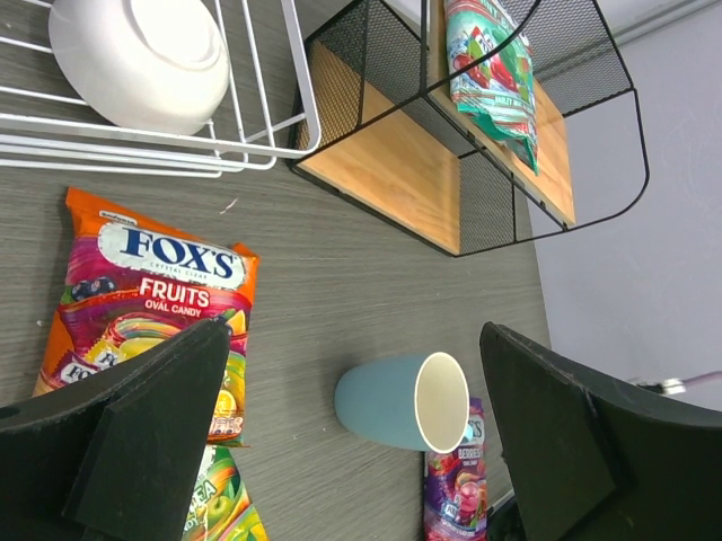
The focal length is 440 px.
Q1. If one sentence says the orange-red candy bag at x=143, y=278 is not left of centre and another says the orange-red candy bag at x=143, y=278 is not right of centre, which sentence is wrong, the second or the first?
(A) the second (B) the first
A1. B

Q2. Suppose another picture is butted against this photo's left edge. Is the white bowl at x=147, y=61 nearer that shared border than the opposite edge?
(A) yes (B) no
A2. A

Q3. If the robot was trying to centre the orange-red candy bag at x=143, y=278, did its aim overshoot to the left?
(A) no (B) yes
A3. A

